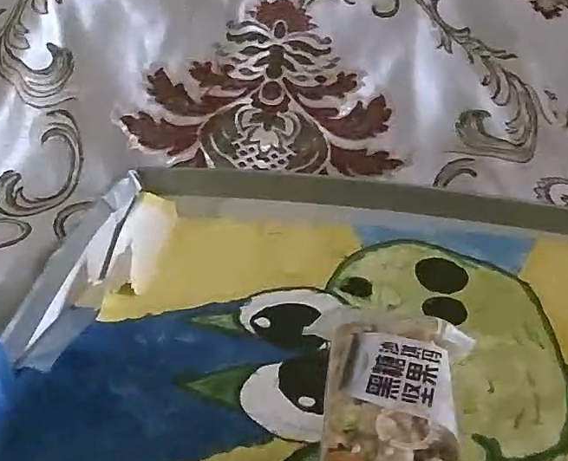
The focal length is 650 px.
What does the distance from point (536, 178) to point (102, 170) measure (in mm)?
255

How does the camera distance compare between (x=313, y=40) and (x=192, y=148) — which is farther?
(x=313, y=40)

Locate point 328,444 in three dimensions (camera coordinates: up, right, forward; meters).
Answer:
(-0.050, 0.010, 0.145)

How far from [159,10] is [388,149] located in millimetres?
175

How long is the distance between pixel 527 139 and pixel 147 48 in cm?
24.8

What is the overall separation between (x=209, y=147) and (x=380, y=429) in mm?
248

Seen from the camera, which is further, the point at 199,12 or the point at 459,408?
the point at 199,12

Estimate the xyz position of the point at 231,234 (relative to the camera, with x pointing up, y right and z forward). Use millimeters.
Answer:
(-1, -26, 320)

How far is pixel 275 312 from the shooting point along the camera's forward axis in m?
0.283

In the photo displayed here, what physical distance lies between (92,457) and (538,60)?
390 mm

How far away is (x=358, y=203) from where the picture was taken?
1.069 feet

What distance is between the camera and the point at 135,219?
311 mm

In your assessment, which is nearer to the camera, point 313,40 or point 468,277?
point 468,277

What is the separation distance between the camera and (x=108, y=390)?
241mm

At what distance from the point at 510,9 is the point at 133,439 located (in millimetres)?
399

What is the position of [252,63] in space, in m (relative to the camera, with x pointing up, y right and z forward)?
(0.106, -0.022, 0.402)

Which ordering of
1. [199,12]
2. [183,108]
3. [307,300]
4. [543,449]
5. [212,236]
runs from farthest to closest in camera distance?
[199,12]
[183,108]
[212,236]
[307,300]
[543,449]

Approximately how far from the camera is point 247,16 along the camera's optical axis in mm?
416

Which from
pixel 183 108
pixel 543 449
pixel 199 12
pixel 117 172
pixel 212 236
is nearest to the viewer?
pixel 543 449

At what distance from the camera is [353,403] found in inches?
6.07

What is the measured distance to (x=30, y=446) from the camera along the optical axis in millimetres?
208

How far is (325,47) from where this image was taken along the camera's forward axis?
0.416 metres

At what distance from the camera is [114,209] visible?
308 mm
